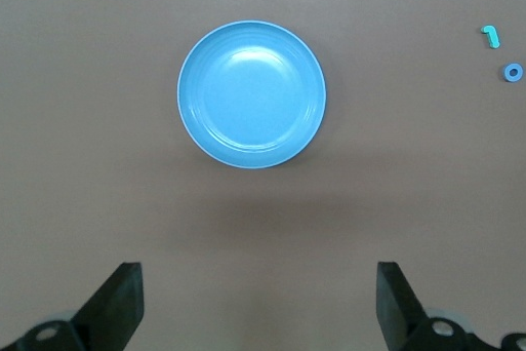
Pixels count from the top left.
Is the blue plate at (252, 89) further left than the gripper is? Yes.
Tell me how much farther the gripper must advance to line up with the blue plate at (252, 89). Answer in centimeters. ~38.8 cm.
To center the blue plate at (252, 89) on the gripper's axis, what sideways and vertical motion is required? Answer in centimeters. Left: 3.6 cm, then up: 7.0 cm.
